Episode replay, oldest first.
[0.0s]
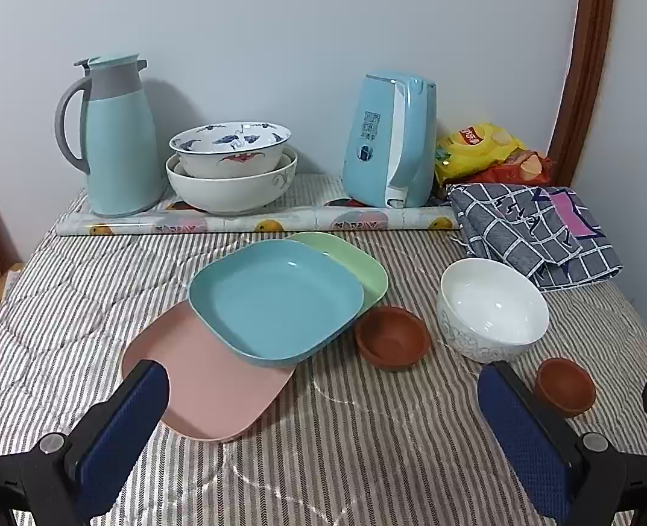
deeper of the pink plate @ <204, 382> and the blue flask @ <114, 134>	blue flask
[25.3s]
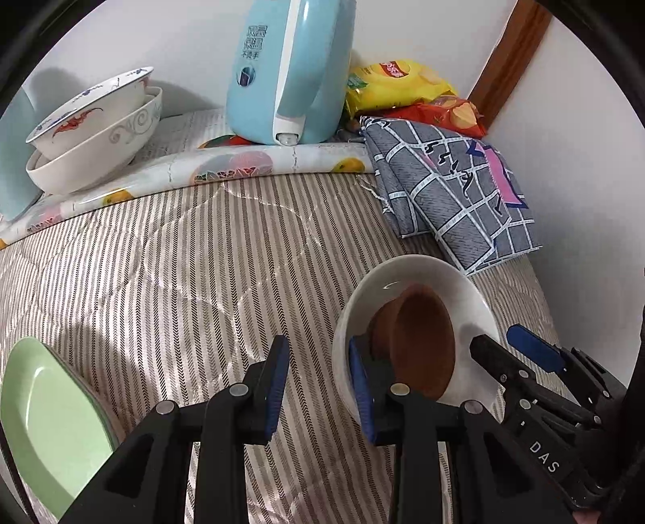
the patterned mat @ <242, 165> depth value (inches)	8
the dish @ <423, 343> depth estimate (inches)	6
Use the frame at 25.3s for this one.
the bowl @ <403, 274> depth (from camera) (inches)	6
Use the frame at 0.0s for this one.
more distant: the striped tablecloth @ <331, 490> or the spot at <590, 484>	striped tablecloth @ <331, 490>
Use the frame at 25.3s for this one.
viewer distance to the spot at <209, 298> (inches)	7
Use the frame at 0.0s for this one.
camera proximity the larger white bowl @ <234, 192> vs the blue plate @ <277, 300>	blue plate
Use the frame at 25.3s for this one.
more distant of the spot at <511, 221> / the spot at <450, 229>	spot at <511, 221>
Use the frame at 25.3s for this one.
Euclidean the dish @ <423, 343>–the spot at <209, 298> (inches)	6
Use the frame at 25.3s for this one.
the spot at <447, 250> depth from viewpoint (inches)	8
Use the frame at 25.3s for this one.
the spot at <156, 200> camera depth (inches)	8
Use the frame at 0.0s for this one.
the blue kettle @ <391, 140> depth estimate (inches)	19
